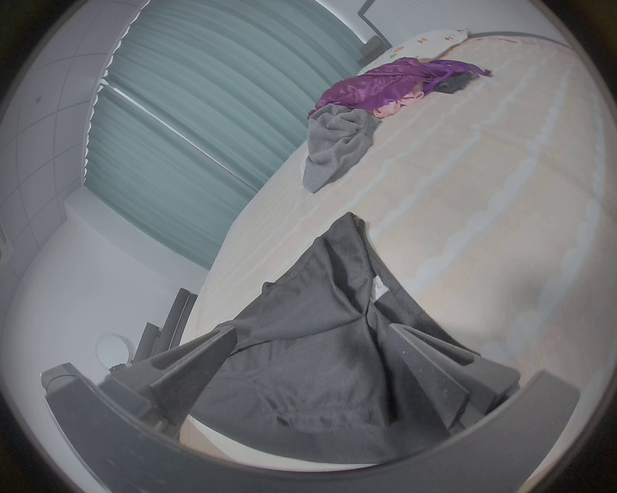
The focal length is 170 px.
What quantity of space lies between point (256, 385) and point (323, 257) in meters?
0.175

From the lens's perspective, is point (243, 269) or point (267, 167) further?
point (267, 167)

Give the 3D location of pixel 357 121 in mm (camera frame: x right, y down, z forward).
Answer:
(107, -269, 296)

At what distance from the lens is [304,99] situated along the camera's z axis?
1109mm

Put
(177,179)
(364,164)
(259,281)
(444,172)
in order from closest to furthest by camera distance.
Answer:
1. (444,172)
2. (364,164)
3. (259,281)
4. (177,179)

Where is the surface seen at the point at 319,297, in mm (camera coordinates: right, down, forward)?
(12, 52, 171)

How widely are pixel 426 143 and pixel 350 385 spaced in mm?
288

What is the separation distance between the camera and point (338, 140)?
0.964 ft

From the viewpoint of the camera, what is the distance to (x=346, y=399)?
0.299 feet

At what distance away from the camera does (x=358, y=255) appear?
0.166 meters

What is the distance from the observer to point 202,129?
1.162 m

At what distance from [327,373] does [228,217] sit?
200.3 cm

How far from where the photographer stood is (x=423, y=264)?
4.74 inches

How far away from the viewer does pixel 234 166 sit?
1447mm

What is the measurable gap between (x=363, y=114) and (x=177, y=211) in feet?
7.276

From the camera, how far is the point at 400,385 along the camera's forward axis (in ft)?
0.247

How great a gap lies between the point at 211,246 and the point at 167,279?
0.798m

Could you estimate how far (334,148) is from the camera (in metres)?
0.278

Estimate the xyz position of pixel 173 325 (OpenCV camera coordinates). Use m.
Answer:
(-1.737, 1.017, 1.660)

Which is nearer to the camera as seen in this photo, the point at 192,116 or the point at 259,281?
the point at 259,281

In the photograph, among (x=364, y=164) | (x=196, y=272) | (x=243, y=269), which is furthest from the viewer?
(x=196, y=272)

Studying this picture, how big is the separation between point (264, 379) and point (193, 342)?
0.137m

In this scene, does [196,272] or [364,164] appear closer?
[364,164]
